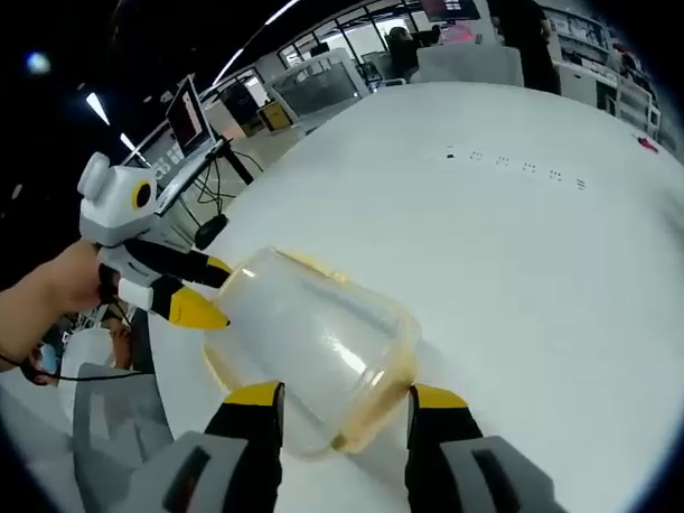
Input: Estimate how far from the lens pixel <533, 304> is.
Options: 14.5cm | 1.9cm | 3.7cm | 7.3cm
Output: 14.5cm
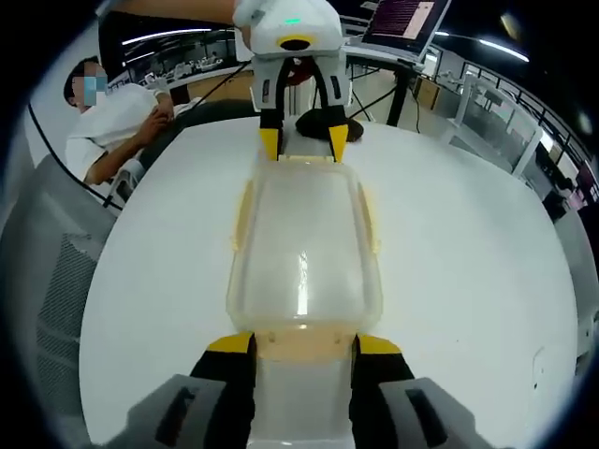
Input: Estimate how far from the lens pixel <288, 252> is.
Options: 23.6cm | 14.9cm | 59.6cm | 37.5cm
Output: 14.9cm
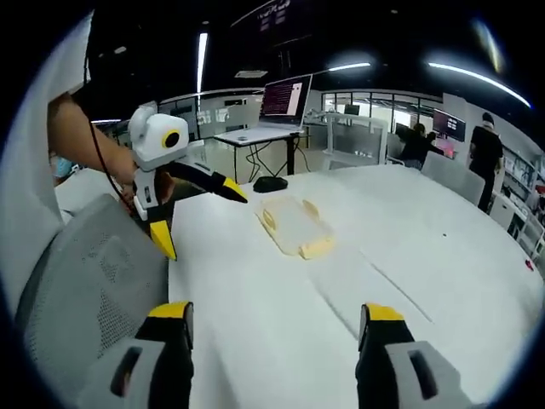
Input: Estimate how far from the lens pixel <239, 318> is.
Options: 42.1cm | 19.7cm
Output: 19.7cm
